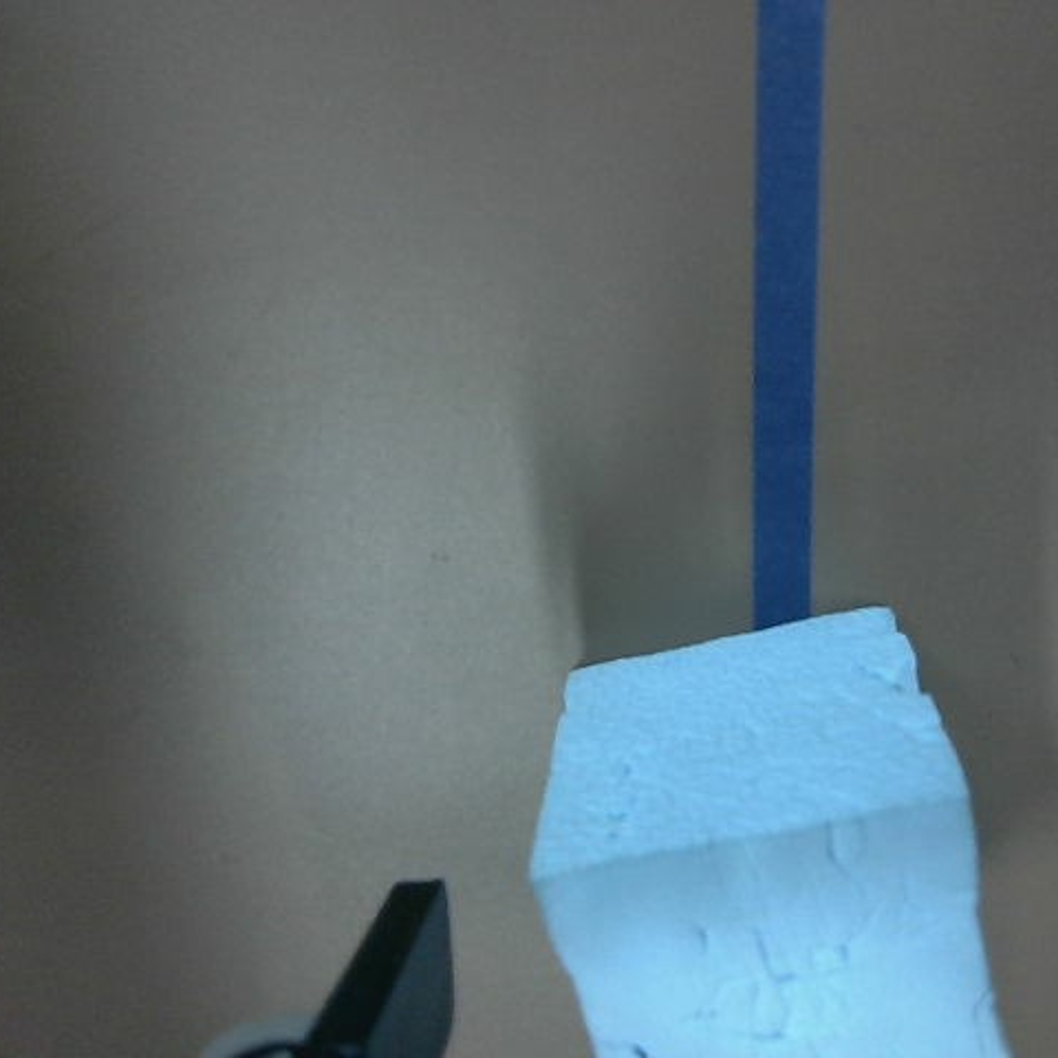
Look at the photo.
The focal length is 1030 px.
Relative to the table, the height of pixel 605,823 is 0.05 m.
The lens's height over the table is 0.17 m.
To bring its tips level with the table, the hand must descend 0.03 m.
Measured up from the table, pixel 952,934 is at 0.06 m.
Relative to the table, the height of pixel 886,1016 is 0.06 m.
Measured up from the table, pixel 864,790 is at 0.05 m.
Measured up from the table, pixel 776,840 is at 0.06 m.
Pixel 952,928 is 0.06 m above the table.
